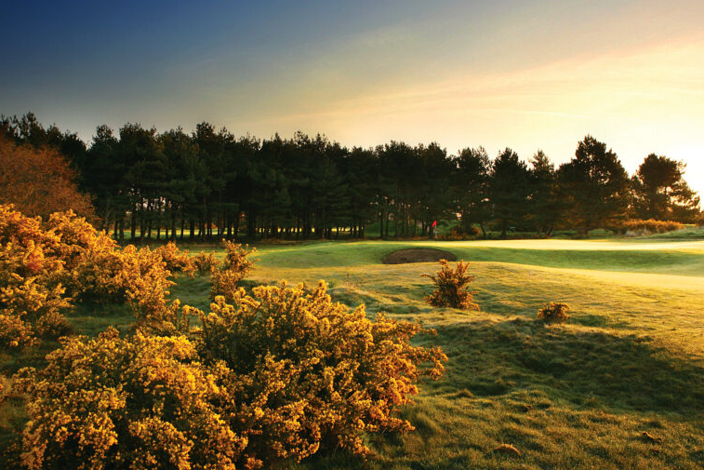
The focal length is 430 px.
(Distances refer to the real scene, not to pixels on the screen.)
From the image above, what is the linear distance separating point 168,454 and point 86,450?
0.73 m

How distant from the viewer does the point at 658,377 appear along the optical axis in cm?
668

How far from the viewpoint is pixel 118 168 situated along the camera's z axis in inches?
1809

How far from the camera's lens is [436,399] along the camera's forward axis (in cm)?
633

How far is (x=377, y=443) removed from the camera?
4964 millimetres

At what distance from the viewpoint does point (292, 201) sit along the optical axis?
5375cm

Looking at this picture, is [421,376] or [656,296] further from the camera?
[656,296]

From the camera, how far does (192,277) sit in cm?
1479

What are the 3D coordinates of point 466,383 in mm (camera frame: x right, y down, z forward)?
(1840, 2399, 7087)

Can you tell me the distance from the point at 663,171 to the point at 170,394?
280 feet

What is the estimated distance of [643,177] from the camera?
239 feet

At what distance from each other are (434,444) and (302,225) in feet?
189

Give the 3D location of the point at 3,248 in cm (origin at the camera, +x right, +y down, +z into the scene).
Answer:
(-884, 35, 1049)

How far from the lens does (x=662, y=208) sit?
70307mm

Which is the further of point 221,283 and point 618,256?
point 618,256

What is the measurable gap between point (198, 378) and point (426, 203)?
193 ft

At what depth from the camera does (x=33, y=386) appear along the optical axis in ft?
12.0

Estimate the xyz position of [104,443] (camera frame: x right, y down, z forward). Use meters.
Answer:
(-1.85, 1.55, 3.19)

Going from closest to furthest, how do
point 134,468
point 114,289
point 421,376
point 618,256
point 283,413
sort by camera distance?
point 134,468 → point 283,413 → point 421,376 → point 114,289 → point 618,256

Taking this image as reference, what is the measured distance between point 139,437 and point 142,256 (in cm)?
1066

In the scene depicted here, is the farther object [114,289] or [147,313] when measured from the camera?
[114,289]

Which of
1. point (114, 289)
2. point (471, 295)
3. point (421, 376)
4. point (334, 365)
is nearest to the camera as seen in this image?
point (334, 365)

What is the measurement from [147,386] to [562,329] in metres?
7.98
